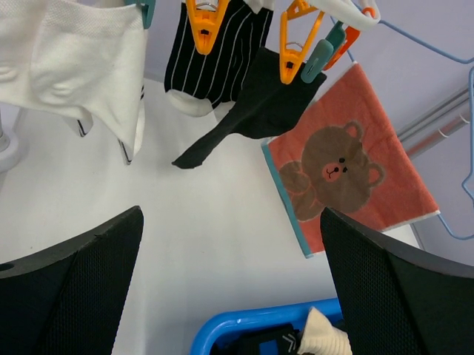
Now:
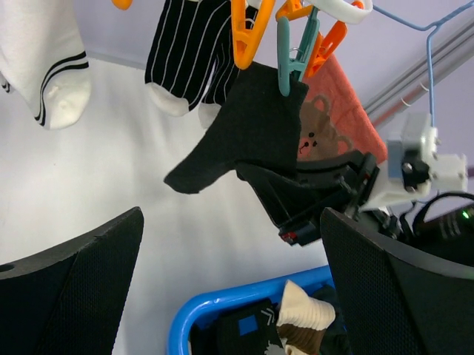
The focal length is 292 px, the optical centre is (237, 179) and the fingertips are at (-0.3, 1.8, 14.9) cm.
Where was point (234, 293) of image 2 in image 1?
[256, 315]
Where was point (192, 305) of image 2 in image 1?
[214, 323]
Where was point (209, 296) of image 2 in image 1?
[231, 315]
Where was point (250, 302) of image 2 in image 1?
[272, 326]
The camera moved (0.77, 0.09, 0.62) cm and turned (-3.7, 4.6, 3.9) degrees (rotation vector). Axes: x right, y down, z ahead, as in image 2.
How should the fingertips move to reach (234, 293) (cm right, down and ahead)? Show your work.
Same point in image 1: (256, 315)
Lens distortion: small
Corrected for the turn = (256, 315) rotated by (3.7, -4.6, -3.9) degrees = (241, 292)
Parallax in x = 241 - 234 = 7 px, too small to triangulate
Depth: about 30.2 cm
Right of the camera: about -0.3 cm
Down from the camera: about 12.0 cm
From the fingertips = (right, down, depth) - fingertips = (-0.3, 12.0, 30.2) - (-0.3, 1.8, 14.9) = (0.0, 10.2, 15.3) cm
Would closing now pinch that exact spot? no
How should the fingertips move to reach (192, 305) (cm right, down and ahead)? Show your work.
Same point in image 1: (214, 323)
Lens distortion: small
Corrected for the turn = (214, 323) rotated by (3.7, -4.6, -3.9) degrees = (200, 303)
Parallax in x = 200 - 192 = 8 px, too small to triangulate
Depth: about 27.6 cm
Right of the camera = (x - centre x) * depth / focal length = (192 - 237) * 27.6 / 292 = -4.3 cm
Down from the camera = (y - centre y) * depth / focal length = (305 - 179) * 27.6 / 292 = 11.9 cm
From the fingertips = (right, down, depth) - fingertips = (-4.3, 11.9, 27.6) - (-0.3, 1.8, 14.9) = (-4.0, 10.1, 12.7) cm
Would closing now pinch that exact spot? no
